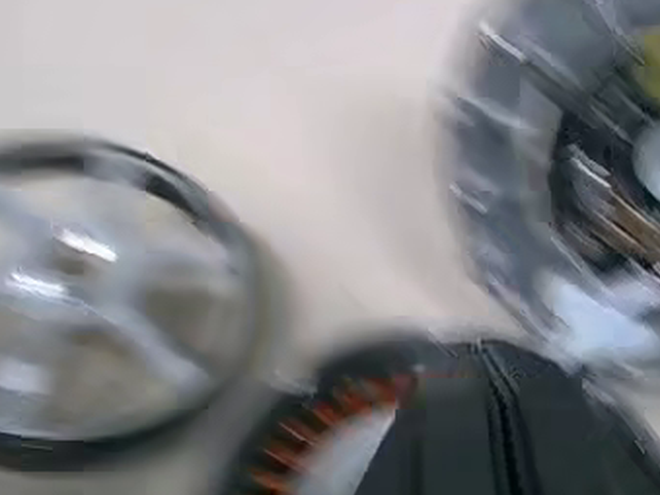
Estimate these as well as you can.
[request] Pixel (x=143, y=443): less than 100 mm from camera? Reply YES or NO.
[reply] NO.
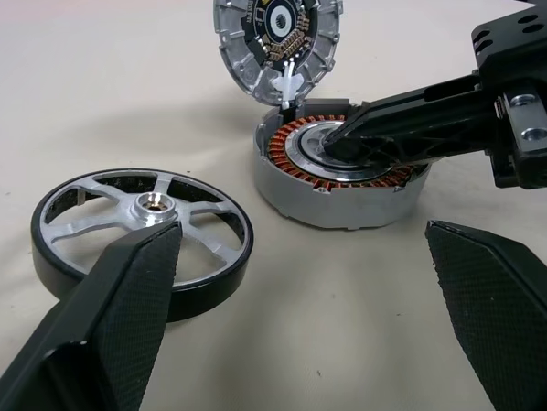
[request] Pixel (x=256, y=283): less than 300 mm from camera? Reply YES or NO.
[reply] YES.
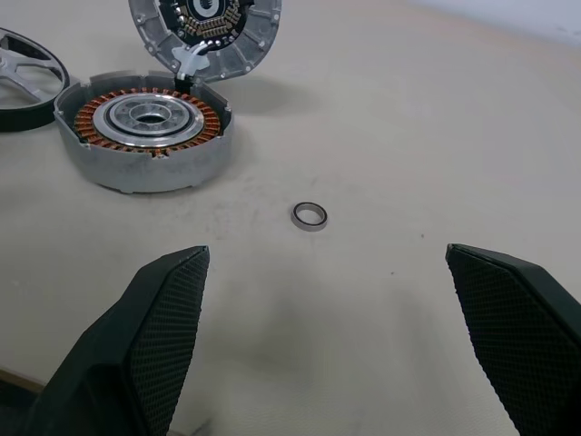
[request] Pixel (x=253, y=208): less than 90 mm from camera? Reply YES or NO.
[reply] NO.
